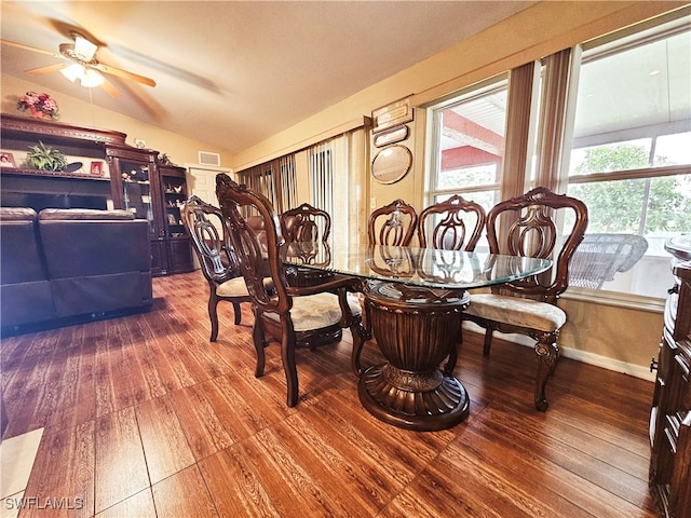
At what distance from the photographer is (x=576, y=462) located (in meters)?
1.00

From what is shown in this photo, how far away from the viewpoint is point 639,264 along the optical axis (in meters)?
1.65

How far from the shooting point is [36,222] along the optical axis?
7.13 feet

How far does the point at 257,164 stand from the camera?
5.04 m

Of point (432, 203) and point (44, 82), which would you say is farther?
point (44, 82)

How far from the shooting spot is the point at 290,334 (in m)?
1.30

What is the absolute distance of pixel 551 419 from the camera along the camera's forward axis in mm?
1227

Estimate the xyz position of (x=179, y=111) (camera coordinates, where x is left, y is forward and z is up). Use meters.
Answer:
(2.69, 4.38, 2.39)

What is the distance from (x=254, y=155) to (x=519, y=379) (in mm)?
5387

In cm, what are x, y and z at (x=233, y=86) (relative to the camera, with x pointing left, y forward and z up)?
(140, 338, 216)

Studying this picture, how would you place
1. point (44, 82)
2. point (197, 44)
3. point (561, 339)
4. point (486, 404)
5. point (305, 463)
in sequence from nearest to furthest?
point (305, 463), point (486, 404), point (561, 339), point (197, 44), point (44, 82)

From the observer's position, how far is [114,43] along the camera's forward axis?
2.94 m

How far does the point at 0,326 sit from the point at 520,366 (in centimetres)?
383

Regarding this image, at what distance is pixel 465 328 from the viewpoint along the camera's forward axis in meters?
2.33

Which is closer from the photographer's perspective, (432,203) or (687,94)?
(687,94)

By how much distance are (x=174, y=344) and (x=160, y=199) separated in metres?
4.02

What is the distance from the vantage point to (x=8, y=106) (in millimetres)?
4105

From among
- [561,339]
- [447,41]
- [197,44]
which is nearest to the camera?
[561,339]

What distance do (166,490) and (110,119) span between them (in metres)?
6.18

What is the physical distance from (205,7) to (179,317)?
8.91ft

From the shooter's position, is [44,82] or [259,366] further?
[44,82]

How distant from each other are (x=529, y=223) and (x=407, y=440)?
4.66 feet

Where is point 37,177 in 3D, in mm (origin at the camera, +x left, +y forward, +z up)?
(4715, 4125, 1247)
